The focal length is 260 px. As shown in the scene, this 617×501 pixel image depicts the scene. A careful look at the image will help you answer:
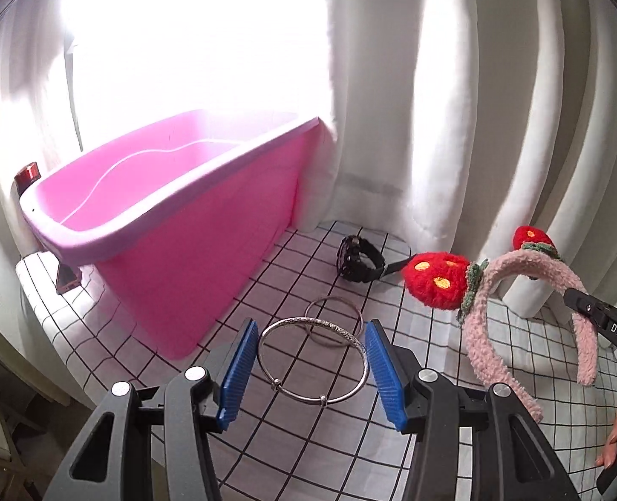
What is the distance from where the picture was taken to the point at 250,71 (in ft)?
1.235

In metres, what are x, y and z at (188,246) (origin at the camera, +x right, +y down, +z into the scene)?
(-0.094, -0.003, 0.191)

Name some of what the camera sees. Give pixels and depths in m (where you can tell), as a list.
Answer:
- silver bangle [312, 360]
- thinner ring bangle [333, 321]
- black watch [359, 258]
- pink plastic bin [171, 225]: 0.159 m

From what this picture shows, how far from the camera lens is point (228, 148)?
42.1cm

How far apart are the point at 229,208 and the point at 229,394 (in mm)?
183

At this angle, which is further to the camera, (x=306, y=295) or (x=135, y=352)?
(x=306, y=295)

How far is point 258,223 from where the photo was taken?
0.308 metres

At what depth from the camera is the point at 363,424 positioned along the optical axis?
0.207 m

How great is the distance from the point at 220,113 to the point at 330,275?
12.94 inches

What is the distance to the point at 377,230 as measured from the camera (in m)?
0.457

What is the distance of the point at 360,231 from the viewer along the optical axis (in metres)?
0.449

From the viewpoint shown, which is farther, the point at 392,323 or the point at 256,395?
the point at 392,323

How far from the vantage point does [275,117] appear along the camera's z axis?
1.199ft

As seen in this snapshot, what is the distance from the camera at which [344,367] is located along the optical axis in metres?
0.256

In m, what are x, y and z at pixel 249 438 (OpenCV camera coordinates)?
(-0.056, 0.171, 0.191)

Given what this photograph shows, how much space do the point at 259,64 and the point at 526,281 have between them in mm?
555

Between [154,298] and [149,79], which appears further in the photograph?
[149,79]

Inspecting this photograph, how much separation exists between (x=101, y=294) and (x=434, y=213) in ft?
1.607
